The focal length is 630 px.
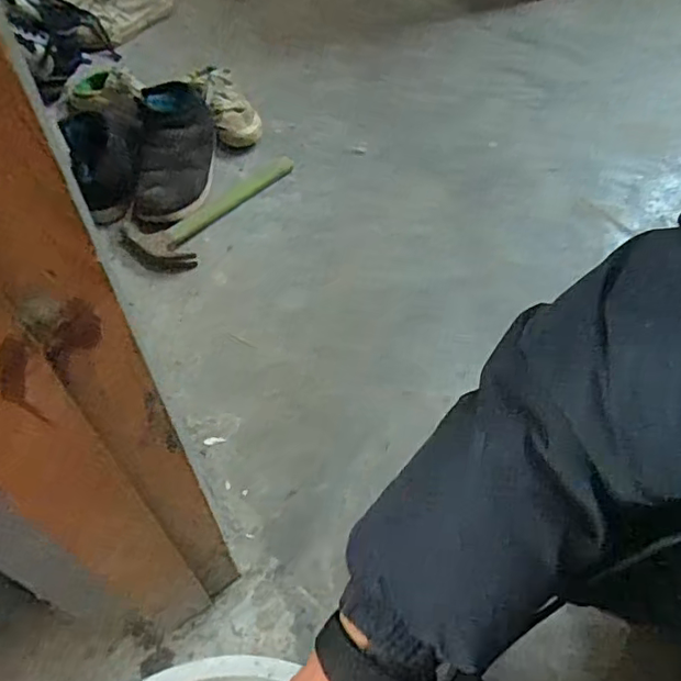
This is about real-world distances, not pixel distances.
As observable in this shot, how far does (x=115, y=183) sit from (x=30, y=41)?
301 mm

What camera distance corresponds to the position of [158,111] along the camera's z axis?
1.016m

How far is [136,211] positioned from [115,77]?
0.981ft

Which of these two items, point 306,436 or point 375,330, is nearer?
point 306,436

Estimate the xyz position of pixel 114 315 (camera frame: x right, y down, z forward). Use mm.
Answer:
(-105, -12, 295)

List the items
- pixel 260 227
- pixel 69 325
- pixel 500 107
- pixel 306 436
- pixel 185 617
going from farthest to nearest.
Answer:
pixel 500 107, pixel 260 227, pixel 306 436, pixel 185 617, pixel 69 325

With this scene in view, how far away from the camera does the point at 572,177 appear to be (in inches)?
44.65

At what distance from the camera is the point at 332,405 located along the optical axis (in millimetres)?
836

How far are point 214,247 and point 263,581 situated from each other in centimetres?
51.3

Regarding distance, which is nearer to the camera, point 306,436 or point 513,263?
point 306,436

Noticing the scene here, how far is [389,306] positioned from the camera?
3.078ft

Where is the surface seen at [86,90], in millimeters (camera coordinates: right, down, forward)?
(-450, -442, 1121)

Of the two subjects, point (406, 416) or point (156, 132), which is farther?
point (156, 132)

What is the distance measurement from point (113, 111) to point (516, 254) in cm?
66.3

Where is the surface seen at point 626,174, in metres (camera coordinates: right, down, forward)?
(0.521, -0.303, 1.155)

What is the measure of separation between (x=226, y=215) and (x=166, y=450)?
665 millimetres

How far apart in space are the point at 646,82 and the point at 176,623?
4.478 ft

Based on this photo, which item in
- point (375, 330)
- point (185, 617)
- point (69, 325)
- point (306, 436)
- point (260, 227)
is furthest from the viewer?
point (260, 227)

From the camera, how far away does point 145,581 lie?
0.533m

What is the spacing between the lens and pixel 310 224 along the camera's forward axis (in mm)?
1016

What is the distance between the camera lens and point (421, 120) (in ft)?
3.929

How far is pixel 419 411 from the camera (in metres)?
0.834

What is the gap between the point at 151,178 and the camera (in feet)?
3.178
